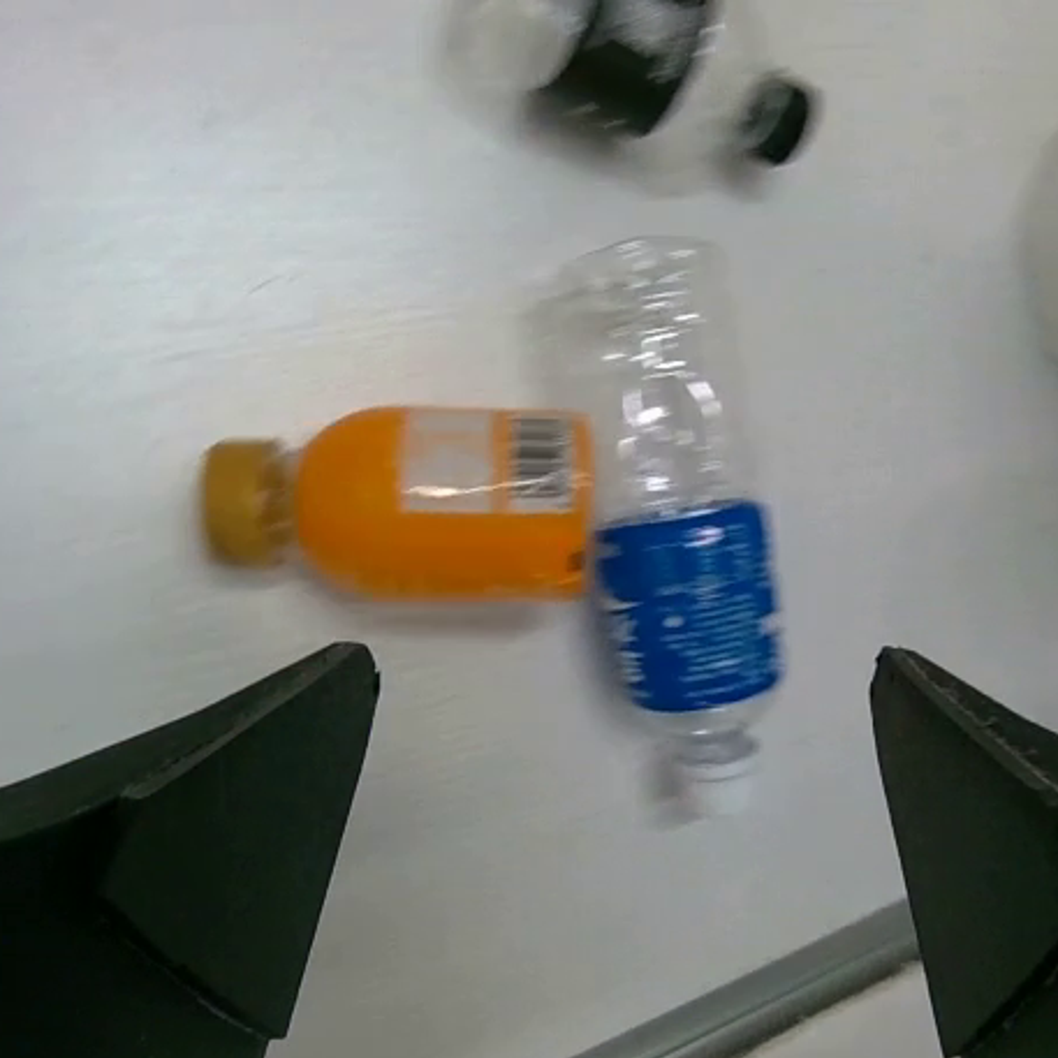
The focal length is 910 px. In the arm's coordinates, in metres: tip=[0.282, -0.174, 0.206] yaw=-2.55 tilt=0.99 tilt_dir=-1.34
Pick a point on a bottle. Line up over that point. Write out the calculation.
Bottle: at (403, 503)
Where the gripper would land: (382, 617)
Gap right in the image ≈ -0.004 m
Gap up in the image ≈ 0.037 m
Image right, in the arm's axes = (cos(yaw), sin(yaw)) = (cos(-2.55), sin(-2.55)) = (-0.830, -0.558)
Image up, in the arm's axes = (-sin(yaw), cos(yaw)) = (0.558, -0.830)
Move = gap right · image right + gap up · image up = -0.004 · (-0.830, -0.558) + 0.037 · (0.558, -0.830) = (0.024, -0.028) m
New position = tip + move = (0.282, -0.174) + (0.024, -0.028) = (0.306, -0.202) m
Length of the move = √(0.024² + (-0.028)²) = 0.037 m
Lined up before the move (within 0.02 m)? 0.037 ≥ 0.02, so no
